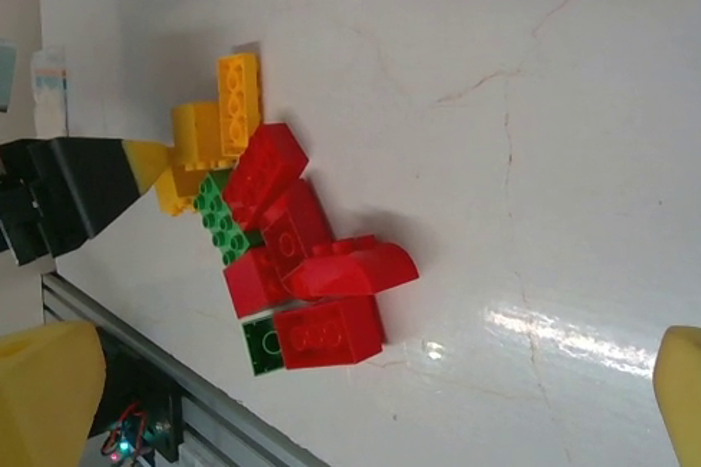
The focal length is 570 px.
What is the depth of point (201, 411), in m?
0.451
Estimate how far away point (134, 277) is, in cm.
53.1
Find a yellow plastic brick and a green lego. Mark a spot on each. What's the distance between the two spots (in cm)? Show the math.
Yellow plastic brick: at (238, 70), depth ≈ 35.3 cm
Green lego: at (261, 335), depth ≈ 33.4 cm
Offset in the image plane ≈ 16.1 cm
Depth offset = 35.3 - 33.4 = 1.9 cm
Straight-line distance = √(offset in the image plane² + depth offset²) = √(16.1² + 1.9²) = 16.2 cm
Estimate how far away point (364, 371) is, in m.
0.302
